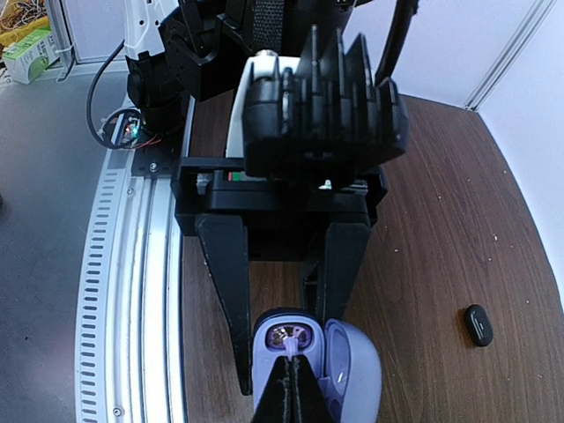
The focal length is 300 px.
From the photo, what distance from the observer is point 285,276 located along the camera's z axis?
35.5 cm

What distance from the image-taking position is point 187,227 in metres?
0.148

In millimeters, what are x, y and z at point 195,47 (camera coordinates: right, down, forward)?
(-62, -111, 177)

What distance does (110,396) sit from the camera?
0.793 feet

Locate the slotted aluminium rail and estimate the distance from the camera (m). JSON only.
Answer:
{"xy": [133, 292], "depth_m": 0.306}

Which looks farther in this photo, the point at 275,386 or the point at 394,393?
the point at 394,393

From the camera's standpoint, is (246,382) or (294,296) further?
(294,296)

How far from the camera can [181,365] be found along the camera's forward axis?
0.280m

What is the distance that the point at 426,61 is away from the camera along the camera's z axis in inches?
23.41

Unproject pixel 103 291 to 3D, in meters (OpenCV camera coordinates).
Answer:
(-0.215, 0.096, 0.297)

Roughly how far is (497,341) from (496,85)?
0.649 m

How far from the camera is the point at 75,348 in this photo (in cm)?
25.6

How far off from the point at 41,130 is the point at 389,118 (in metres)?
0.564

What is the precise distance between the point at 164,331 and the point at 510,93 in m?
0.884

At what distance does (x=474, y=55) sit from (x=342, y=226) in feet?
2.455

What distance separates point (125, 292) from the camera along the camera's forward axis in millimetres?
304

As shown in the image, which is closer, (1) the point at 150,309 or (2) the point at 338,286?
(2) the point at 338,286

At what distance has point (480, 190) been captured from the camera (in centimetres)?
51.0
